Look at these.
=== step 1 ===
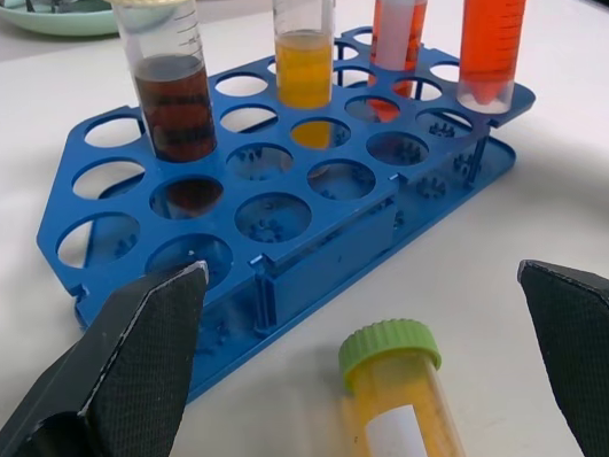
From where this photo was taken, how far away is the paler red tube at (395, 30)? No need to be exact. 25 cm
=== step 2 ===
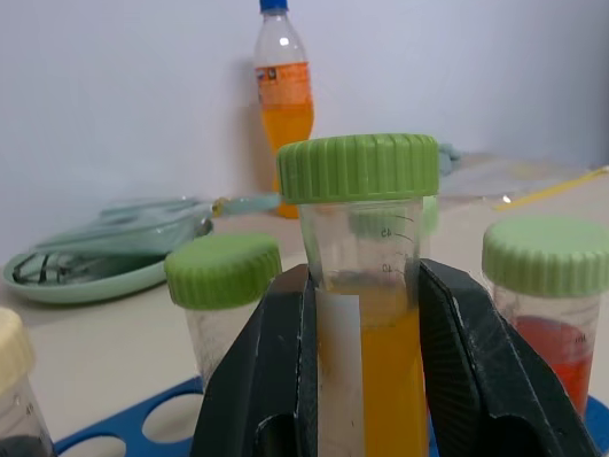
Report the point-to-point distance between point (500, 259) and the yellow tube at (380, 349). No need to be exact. 5 cm
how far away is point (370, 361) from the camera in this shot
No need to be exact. 9 cm
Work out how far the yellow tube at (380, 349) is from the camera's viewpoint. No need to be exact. 9 cm
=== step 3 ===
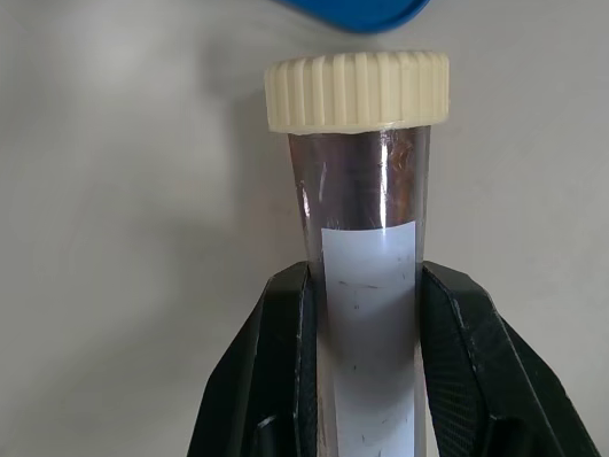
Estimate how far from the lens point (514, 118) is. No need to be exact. 10 cm
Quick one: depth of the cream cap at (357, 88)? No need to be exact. 7 cm
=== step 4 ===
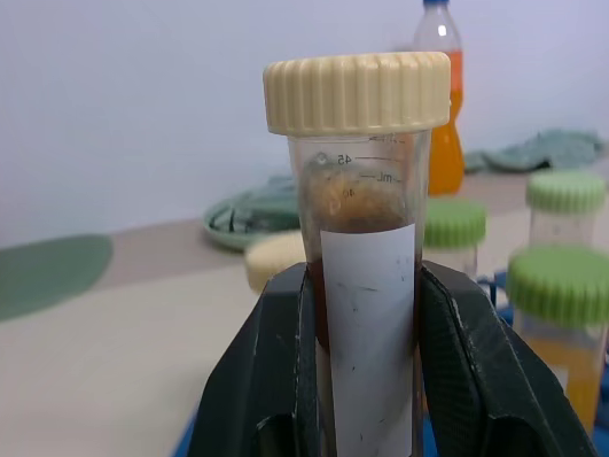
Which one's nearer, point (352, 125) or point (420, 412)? point (352, 125)
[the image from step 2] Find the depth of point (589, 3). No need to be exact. 84 cm
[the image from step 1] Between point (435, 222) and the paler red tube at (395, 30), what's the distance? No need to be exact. 11 cm
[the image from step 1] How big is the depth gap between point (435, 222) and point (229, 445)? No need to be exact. 8 cm
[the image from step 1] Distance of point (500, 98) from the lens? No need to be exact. 23 cm
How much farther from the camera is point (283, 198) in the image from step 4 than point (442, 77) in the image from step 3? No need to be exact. 43 cm
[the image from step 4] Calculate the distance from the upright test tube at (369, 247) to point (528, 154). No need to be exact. 66 cm
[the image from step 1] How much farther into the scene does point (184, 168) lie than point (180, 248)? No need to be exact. 3 cm
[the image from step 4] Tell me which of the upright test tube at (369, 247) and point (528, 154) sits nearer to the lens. the upright test tube at (369, 247)
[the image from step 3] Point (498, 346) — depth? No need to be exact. 7 cm
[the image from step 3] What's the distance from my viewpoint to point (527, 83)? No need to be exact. 10 cm
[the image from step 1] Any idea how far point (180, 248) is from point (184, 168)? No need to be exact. 4 cm
